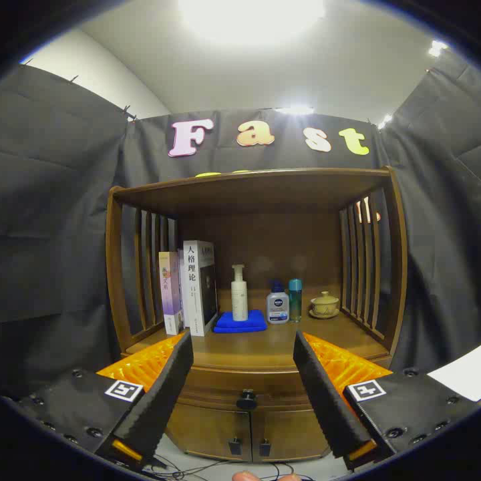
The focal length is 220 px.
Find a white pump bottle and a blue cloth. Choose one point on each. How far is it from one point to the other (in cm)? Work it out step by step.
White pump bottle: pixel (238, 286), depth: about 57.3 cm
Blue cloth: pixel (252, 325), depth: about 51.0 cm
Difference across the image: about 10.8 cm
Depth difference = 57.3 - 51.0 = 6.3 cm
Straight-line distance = sqrt(difference across the image^2 + depth difference^2) = sqrt(10.8^2 + 6.3^2) = 12.5 cm
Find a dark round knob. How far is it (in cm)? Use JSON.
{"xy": [246, 403], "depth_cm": 30.0}
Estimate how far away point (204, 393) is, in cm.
33.3
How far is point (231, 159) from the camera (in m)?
1.130
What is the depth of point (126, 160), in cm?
106.9
